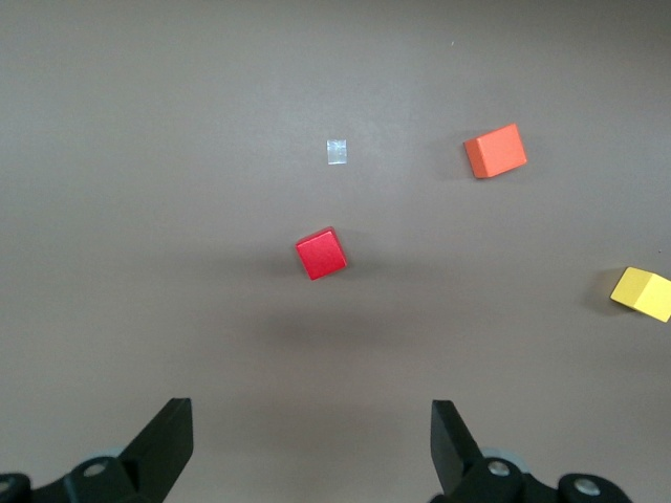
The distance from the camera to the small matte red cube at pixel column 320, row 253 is 20 inches.
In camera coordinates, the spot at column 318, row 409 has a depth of 23 inches.
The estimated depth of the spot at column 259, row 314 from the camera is 22 inches.
